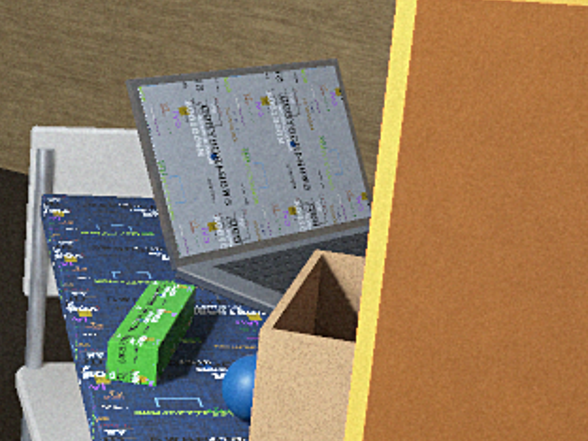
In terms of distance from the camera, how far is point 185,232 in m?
1.700

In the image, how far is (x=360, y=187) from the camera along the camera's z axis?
6.284 feet

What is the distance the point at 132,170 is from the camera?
8.149ft

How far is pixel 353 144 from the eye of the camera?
192.2 centimetres

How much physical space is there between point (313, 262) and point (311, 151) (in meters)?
0.660

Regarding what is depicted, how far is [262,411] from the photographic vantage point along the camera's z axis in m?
1.076

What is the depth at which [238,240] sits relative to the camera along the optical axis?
5.751 feet

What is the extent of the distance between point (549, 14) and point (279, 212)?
1.332 metres

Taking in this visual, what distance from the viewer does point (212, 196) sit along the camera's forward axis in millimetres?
1738

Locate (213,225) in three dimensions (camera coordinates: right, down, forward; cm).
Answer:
(-8.7, 0.5, 173.1)

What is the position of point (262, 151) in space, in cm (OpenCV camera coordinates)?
(-3.5, -7.8, 180.9)

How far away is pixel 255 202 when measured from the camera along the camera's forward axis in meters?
1.783

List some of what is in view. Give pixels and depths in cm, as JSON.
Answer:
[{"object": "box", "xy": [151, 334], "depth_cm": 141.2}, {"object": "laptop", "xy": [253, 174], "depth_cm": 179.1}]
